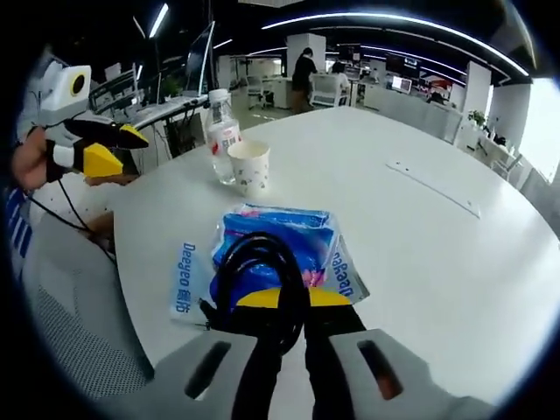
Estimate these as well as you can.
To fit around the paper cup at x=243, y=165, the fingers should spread 5 cm.
